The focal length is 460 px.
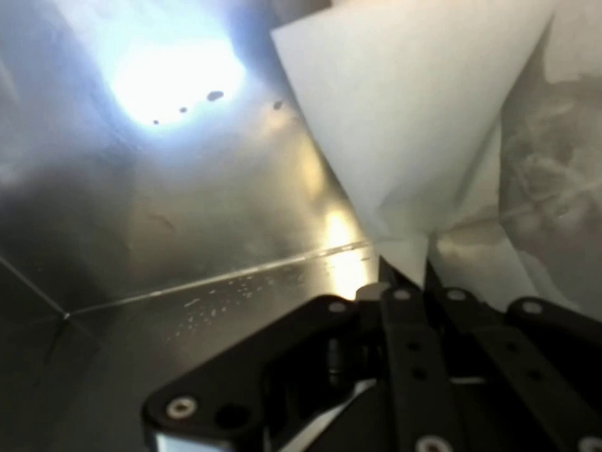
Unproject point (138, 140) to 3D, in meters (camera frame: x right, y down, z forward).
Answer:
(-0.057, -0.030, 0.164)

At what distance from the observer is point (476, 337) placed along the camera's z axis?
0.100 metres

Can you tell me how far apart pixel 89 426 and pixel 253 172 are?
0.389 feet

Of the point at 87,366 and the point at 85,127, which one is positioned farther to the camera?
the point at 87,366

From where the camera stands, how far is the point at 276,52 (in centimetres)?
14.2

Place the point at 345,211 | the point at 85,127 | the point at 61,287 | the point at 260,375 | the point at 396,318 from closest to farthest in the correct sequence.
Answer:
the point at 260,375
the point at 396,318
the point at 85,127
the point at 345,211
the point at 61,287

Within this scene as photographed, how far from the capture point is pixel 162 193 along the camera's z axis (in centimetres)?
18.0

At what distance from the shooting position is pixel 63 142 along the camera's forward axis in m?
0.163

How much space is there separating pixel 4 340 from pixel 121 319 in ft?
0.154

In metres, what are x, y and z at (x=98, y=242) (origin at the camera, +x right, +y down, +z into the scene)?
(-0.086, 0.007, 0.198)

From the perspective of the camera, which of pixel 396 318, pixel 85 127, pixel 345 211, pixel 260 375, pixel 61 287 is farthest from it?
pixel 61 287

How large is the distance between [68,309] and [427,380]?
197 mm

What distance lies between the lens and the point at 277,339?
105 mm

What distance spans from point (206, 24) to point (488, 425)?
126 mm

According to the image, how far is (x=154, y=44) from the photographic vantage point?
140mm

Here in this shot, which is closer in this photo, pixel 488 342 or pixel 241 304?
pixel 488 342

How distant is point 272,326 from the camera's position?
112mm

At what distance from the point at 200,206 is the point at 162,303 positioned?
2.35 inches

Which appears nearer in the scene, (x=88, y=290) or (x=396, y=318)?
(x=396, y=318)

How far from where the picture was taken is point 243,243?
19.9 cm

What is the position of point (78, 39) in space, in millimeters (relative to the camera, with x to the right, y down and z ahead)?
(-66, -55, 139)

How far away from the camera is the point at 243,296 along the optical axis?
204mm

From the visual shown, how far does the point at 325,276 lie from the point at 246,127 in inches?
2.89
